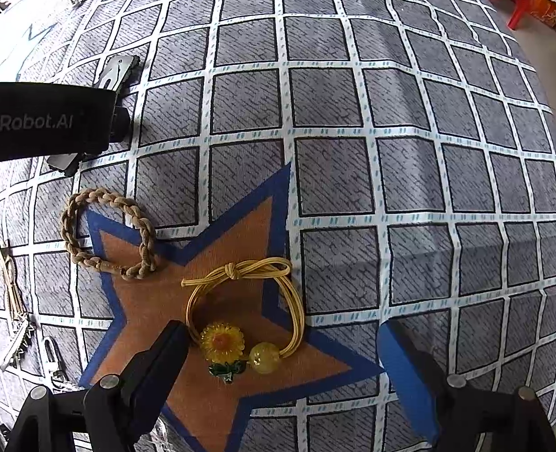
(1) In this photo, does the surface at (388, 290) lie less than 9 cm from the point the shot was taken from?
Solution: no
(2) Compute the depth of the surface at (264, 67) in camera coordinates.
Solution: around 13.0 cm
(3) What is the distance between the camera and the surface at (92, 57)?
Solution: around 13.6 cm
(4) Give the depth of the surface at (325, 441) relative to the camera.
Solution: around 10.5 cm
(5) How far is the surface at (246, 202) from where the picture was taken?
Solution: around 12.0 cm
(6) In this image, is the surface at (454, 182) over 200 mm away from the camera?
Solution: no
